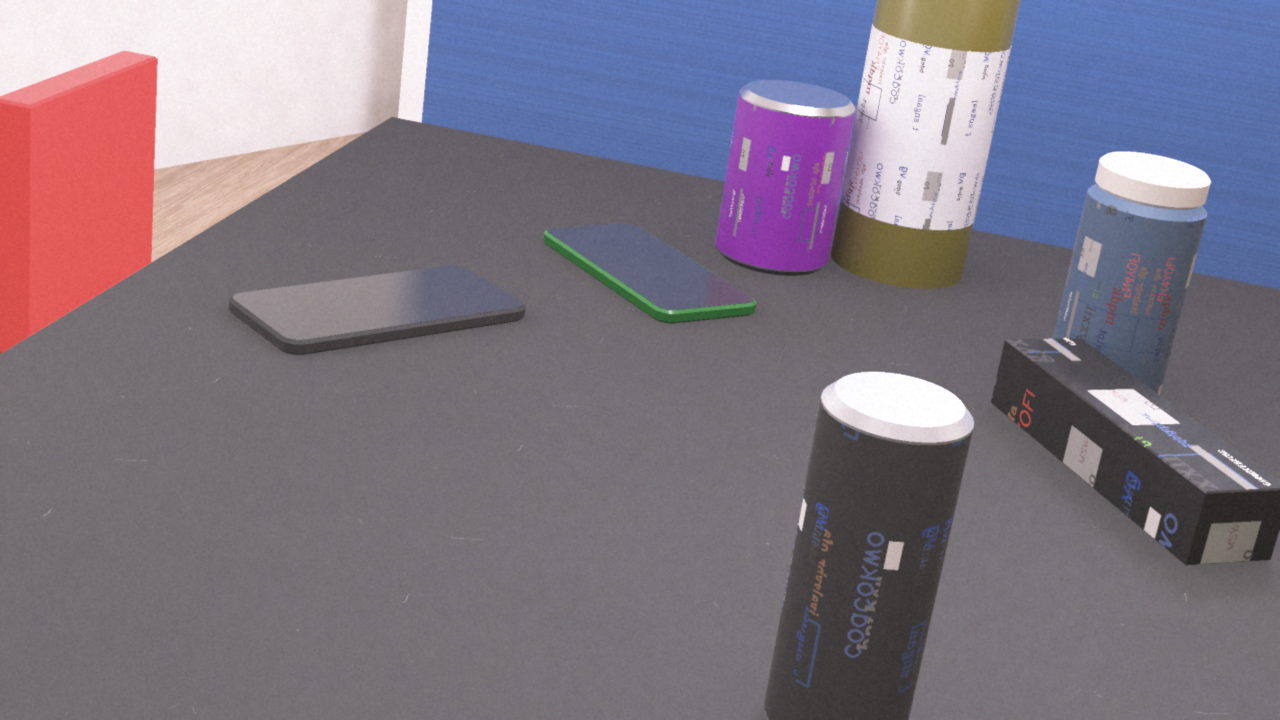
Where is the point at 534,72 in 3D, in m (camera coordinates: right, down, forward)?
(-0.085, -0.231, 1.439)

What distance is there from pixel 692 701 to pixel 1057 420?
33.6 centimetres

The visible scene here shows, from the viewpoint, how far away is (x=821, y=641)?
2.059ft

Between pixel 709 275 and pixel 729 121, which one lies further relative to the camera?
pixel 729 121

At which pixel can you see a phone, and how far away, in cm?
(649,273), 108.5 cm

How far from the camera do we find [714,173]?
1433 mm

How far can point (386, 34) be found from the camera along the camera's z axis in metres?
3.787

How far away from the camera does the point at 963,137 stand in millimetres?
1118

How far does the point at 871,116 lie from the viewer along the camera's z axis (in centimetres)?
113.1

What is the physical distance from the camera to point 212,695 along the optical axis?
2.075 ft

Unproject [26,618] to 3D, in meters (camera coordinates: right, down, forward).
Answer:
(-0.227, 0.095, 0.662)

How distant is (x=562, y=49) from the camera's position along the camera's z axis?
4.683 feet

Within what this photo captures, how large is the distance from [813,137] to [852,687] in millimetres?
537

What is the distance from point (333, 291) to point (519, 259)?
15.0 centimetres

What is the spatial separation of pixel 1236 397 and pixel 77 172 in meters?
1.925

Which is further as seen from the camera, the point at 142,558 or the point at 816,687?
the point at 142,558

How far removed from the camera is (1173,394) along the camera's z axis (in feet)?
3.398
